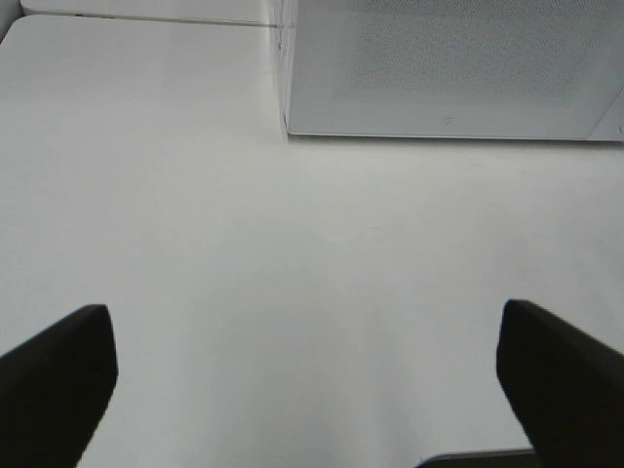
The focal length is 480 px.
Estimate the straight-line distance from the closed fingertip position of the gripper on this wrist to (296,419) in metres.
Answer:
0.249

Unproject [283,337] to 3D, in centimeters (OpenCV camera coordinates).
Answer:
(-2.1, 9.9, 38.1)

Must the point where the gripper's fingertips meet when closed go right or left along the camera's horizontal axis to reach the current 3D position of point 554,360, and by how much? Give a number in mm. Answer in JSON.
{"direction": "right", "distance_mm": 49}

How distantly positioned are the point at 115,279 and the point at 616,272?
0.450 meters

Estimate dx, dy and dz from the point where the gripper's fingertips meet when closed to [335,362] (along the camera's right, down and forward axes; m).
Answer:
(0.020, 0.083, 0.251)

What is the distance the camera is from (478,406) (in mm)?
361

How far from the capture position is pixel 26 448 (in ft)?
0.277

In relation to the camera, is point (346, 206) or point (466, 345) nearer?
point (466, 345)

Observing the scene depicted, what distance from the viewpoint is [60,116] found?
0.523 m

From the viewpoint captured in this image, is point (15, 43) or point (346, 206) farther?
point (15, 43)

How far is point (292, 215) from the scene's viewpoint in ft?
1.518

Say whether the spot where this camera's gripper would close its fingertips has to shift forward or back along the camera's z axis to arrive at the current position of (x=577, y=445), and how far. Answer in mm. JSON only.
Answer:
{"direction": "back", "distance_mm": 29}

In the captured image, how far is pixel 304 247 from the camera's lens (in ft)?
1.442

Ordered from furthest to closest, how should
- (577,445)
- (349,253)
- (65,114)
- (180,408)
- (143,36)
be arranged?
(143,36) > (65,114) > (349,253) > (180,408) > (577,445)

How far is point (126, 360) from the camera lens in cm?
35.8

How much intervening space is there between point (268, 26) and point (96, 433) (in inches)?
21.61

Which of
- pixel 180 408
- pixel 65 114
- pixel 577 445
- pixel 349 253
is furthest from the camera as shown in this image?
pixel 65 114

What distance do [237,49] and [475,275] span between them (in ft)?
1.373

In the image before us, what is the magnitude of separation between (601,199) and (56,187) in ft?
1.809

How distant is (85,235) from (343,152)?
0.883 ft

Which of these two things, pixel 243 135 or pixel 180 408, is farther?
pixel 243 135

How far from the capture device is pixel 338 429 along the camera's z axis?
13.39 inches

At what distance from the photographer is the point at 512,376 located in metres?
0.116

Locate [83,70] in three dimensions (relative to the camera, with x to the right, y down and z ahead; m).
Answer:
(-0.270, -0.169, 0.578)

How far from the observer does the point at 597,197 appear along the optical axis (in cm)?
51.6

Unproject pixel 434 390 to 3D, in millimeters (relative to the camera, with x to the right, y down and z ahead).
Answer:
(94, 134, 365)

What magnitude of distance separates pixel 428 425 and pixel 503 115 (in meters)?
0.335
